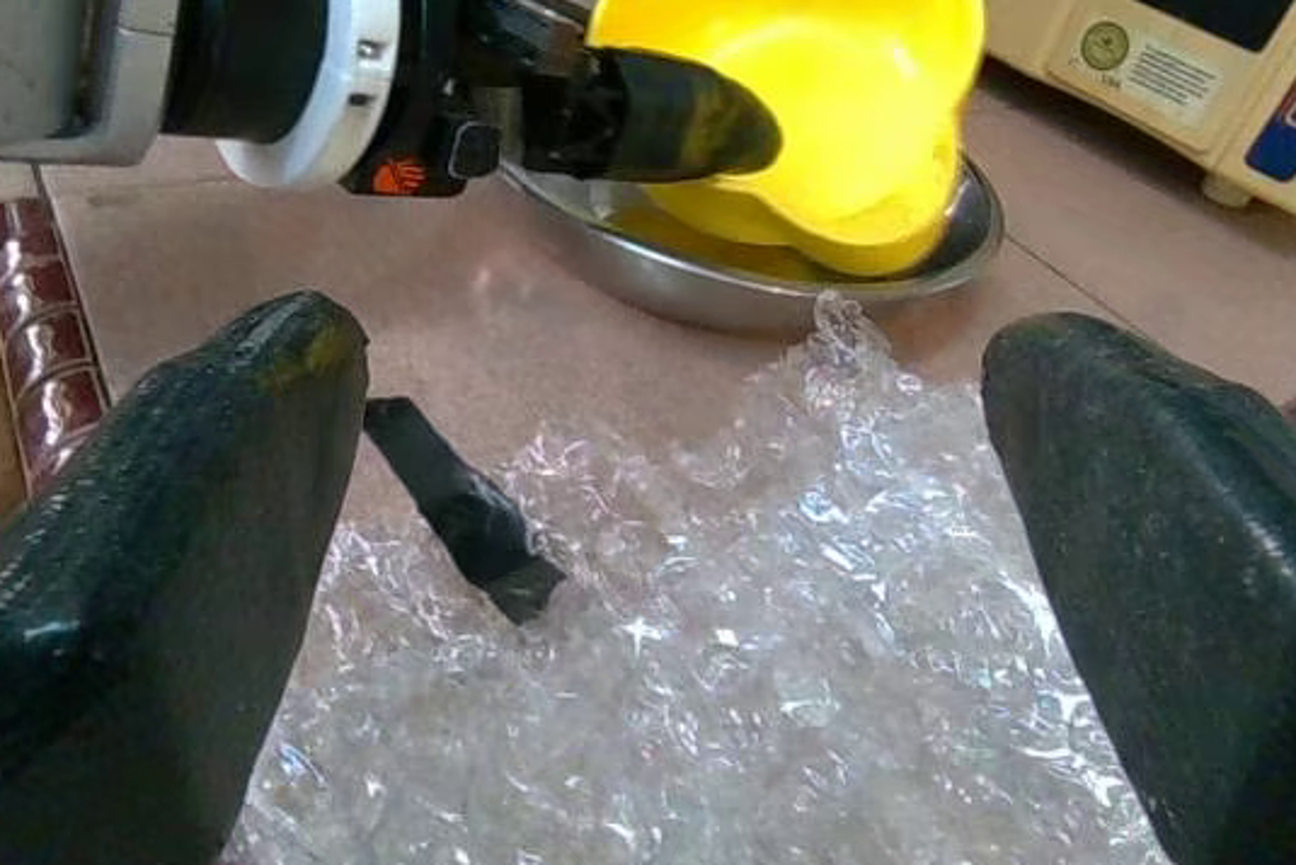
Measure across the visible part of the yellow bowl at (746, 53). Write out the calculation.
True size ~ 10.3 cm
Edges: (597, 12), (957, 112)
Size in pixels = sqrt((957 - 597)**2 + (112 - 12)**2) = 374 px
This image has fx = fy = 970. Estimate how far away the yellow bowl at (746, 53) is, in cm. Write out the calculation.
Depth = focal length * true size / size in pixels = 970 * 10.3 / 374 = 26.7 cm
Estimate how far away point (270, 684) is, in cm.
7.5
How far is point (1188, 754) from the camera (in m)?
0.068
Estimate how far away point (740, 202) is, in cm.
24.4
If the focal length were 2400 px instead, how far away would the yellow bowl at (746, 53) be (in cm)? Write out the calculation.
Depth = focal length * true size / size in pixels = 2400 * 10.3 / 374 = 66.1 cm
